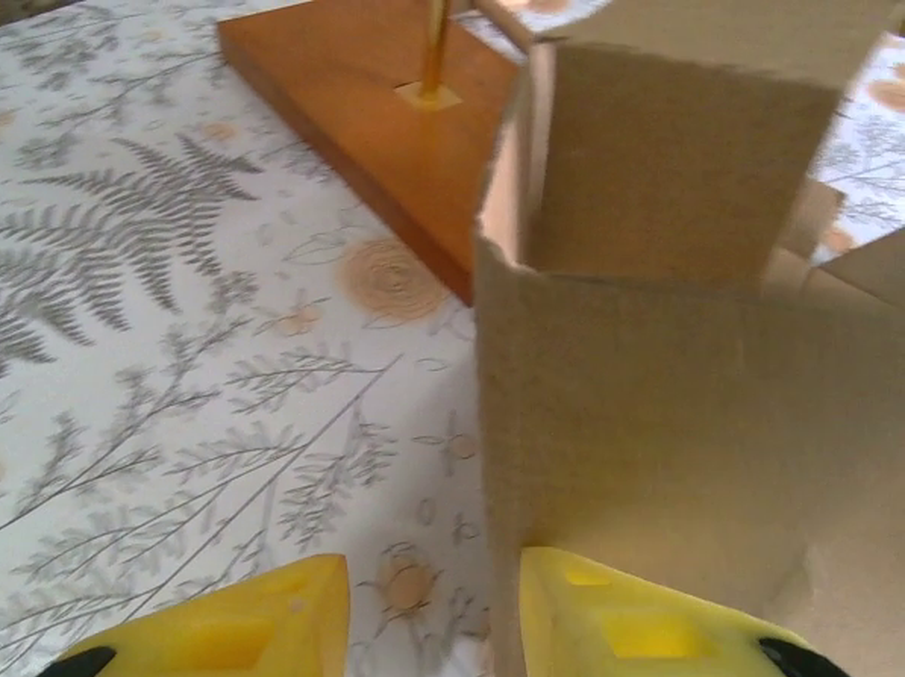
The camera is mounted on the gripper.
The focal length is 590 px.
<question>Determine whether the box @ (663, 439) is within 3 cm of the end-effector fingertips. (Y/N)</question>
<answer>N</answer>
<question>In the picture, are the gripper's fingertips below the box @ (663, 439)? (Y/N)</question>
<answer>Y</answer>
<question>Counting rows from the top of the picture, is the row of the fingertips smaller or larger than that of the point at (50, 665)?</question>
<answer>smaller</answer>
